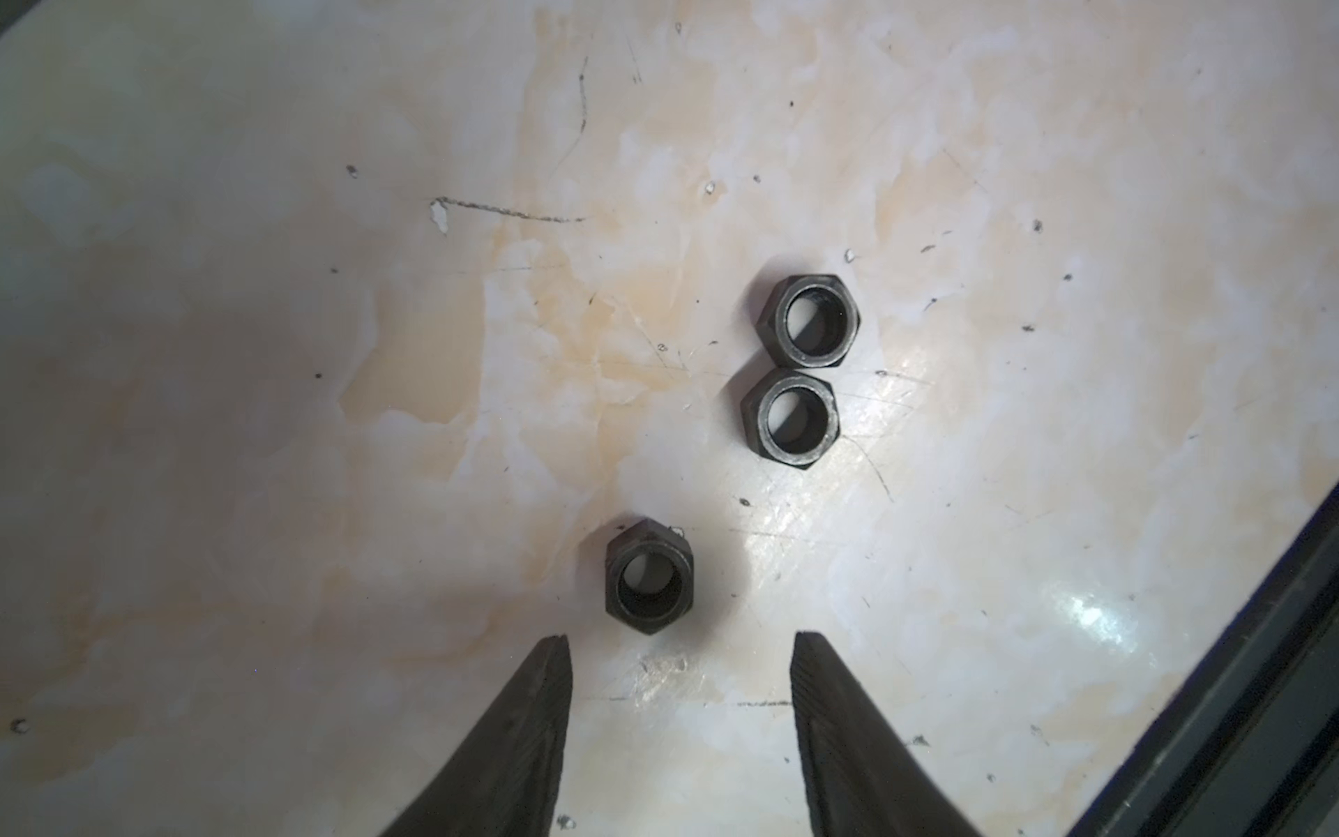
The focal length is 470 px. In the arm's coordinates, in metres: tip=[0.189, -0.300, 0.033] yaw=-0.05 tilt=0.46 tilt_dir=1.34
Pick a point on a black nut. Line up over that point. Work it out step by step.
Black nut: at (657, 579)
Spot straight below the gripper: (666, 635)
Gap right in the picture ≈ -0.001 m
Gap up in the picture ≈ 0.008 m
Picture right, in the arm's axes = (cos(yaw), sin(yaw)) = (cos(-0.05), sin(-0.05)) = (0.999, -0.050)
Picture up, in the arm's axes = (-sin(yaw), cos(yaw)) = (0.050, 0.999)
Move = gap right × picture right + gap up × picture up = -0.001 × (0.999, -0.050) + 0.008 × (0.050, 0.999) = (-0.001, 0.008) m
Target = tip + move = (0.189, -0.300) + (-0.001, 0.008) = (0.188, -0.292) m
Distance to move = √((-0.001)² + 0.008²) = 0.008 m
Lined up before moving (within 0.02 m)? 0.008 < 0.02, so yes
